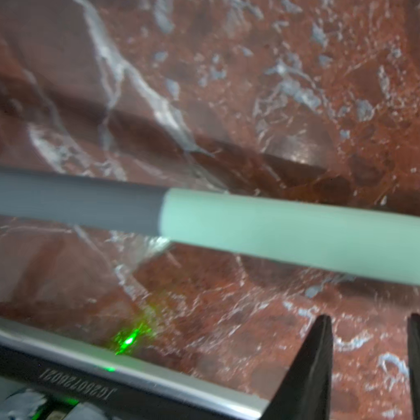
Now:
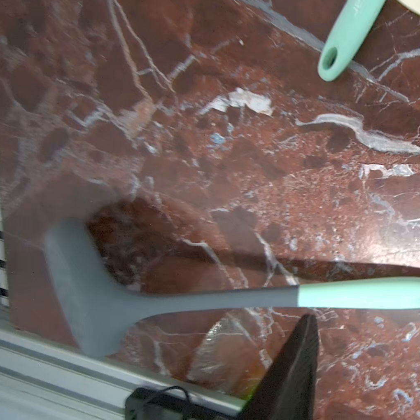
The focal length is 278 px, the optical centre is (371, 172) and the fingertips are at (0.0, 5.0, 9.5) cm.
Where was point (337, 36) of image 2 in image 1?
out of view
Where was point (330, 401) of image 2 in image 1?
[258, 362]
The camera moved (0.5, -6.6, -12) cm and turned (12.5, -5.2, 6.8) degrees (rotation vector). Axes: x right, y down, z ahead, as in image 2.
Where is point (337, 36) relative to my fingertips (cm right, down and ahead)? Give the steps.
Same point in image 1: out of view, so can't triangulate
Depth ~ 16.3 cm
Right of the camera ~ -2.0 cm
Down from the camera ~ -7.5 cm
From the fingertips = (right, down, depth) - fingertips = (-2.0, -7.5, 16.3) - (0.0, 5.0, 9.5) = (-2.0, -12.5, 6.8) cm
Between the fingers? no
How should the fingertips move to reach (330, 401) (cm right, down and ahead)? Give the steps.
Same point in image 1: (258, 362)
Lens distortion: small, but non-square pixels can throw off triangulation
Depth ~ 22.5 cm
Right of the camera ~ -3.4 cm
Down from the camera ~ 17.4 cm
From the fingertips = (right, down, depth) - fingertips = (-3.4, 17.4, 22.5) - (0.0, 5.0, 9.5) = (-3.4, 12.4, 13.0) cm
Between the fingers? no
